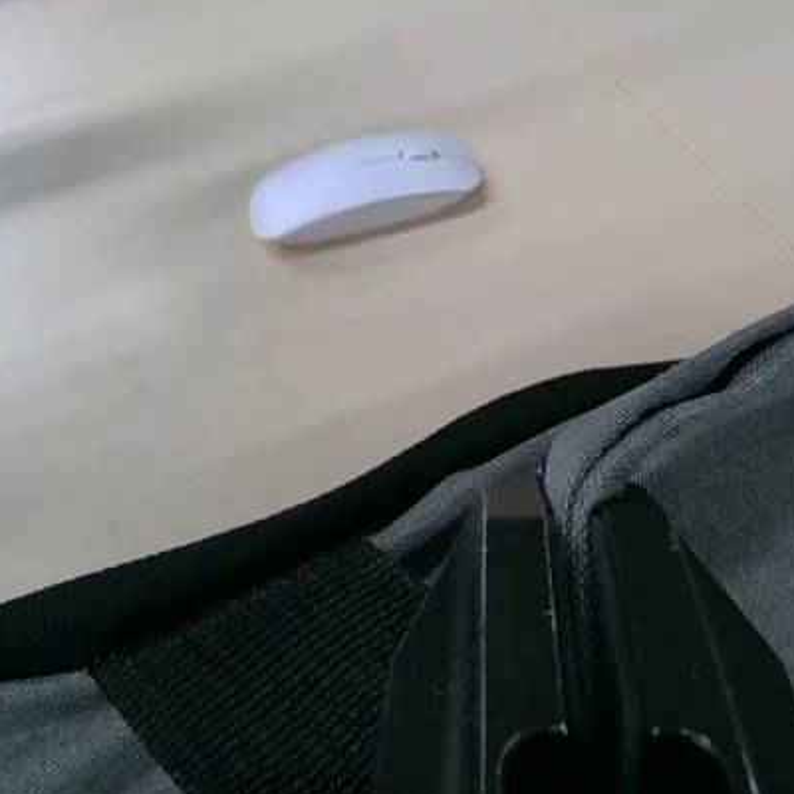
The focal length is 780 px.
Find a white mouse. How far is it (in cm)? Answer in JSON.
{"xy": [366, 185], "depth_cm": 34.2}
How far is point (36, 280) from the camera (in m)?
0.329
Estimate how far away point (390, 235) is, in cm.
33.0
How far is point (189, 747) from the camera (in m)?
0.095
